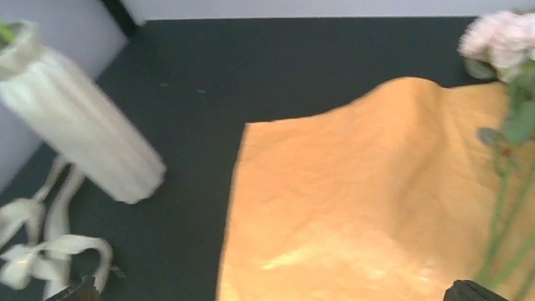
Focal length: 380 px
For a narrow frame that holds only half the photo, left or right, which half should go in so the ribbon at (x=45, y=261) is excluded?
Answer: right
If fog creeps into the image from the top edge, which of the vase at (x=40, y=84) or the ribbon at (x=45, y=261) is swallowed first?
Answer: the vase
